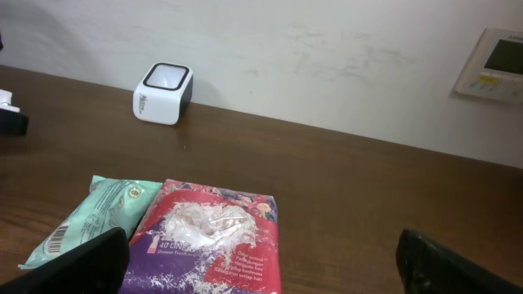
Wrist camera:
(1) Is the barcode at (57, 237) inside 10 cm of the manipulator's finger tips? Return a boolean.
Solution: false
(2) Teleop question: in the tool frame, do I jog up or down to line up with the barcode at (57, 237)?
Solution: down
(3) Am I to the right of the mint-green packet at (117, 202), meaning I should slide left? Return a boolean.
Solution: true
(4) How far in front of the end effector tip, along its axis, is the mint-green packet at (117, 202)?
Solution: 5.9 in
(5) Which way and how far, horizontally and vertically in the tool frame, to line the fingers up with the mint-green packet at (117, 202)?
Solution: 5.8 in to the left, then 3.8 in down
